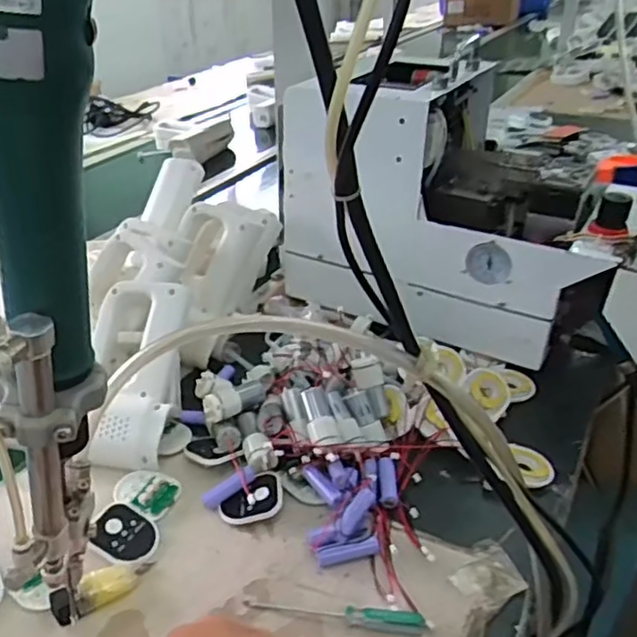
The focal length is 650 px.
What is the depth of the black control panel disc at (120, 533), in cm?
53.6
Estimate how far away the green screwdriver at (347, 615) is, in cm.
46.3
